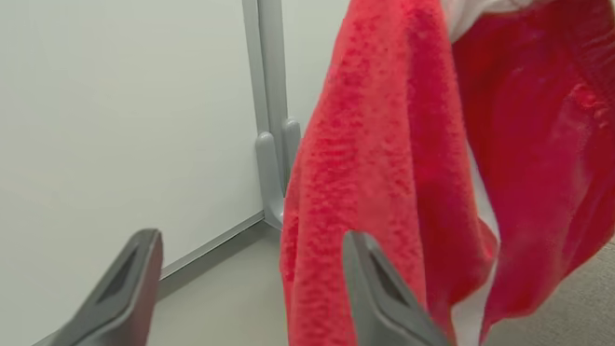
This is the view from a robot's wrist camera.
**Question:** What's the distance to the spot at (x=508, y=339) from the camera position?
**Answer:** 16.9 inches.

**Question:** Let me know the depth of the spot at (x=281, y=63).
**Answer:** 31.1 inches.

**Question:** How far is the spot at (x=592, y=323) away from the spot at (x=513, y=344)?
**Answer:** 2.8 inches.

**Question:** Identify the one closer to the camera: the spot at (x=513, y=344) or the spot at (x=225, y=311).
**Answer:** The spot at (x=513, y=344).

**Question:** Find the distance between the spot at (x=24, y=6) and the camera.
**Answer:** 18.4 inches.

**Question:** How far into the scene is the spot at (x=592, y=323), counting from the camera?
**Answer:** 15.0 inches.

